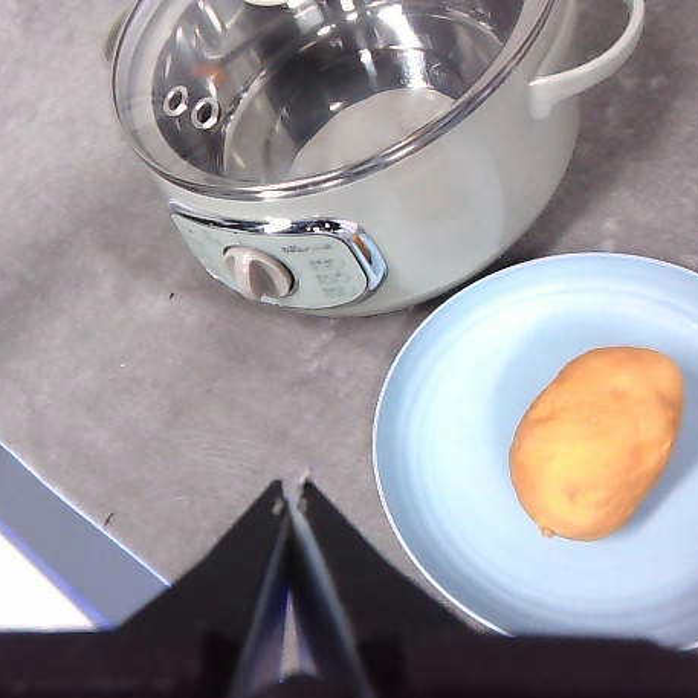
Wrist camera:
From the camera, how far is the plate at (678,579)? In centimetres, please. Roughly 30.9 centimetres from the viewpoint.
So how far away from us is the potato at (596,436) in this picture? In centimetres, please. Its depth is about 29.3 centimetres.
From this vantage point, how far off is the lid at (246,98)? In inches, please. Around 17.9 inches.
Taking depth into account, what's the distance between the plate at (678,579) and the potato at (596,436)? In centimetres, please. It's about 8.1 centimetres.
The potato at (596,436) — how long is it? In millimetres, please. About 92 millimetres, I think.
